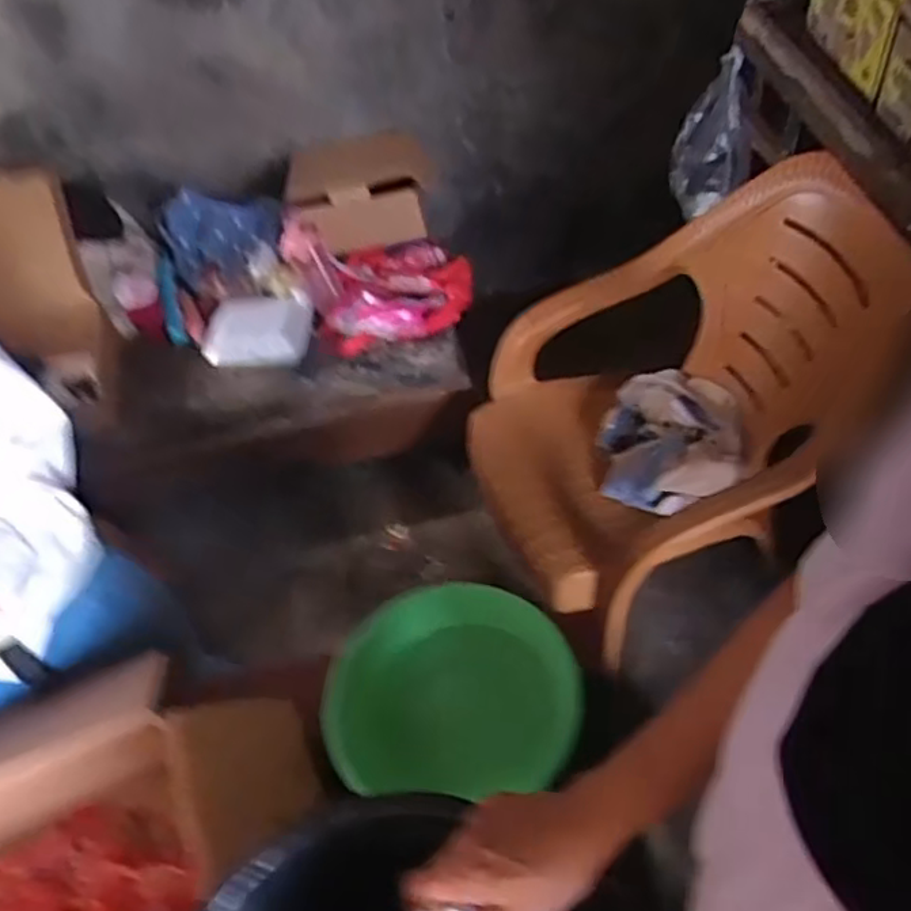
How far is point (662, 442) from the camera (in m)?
1.42
